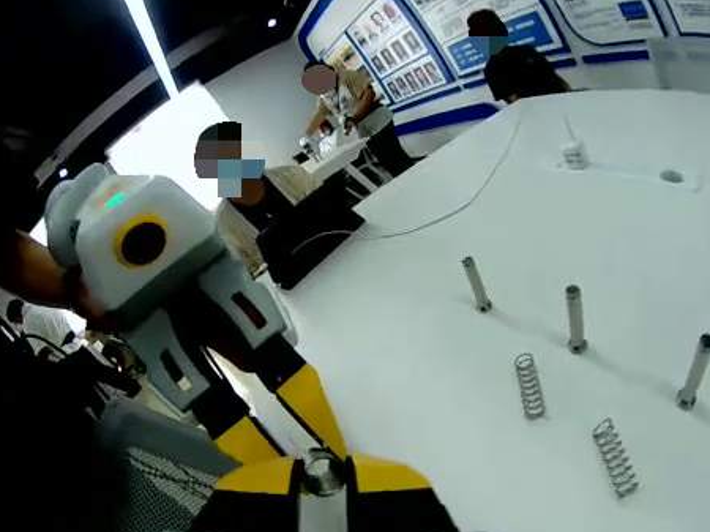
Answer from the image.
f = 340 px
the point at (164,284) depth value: 15 centimetres.
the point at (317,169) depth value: 209 centimetres.
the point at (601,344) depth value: 20 centimetres.
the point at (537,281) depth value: 30 centimetres.
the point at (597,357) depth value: 20 centimetres.
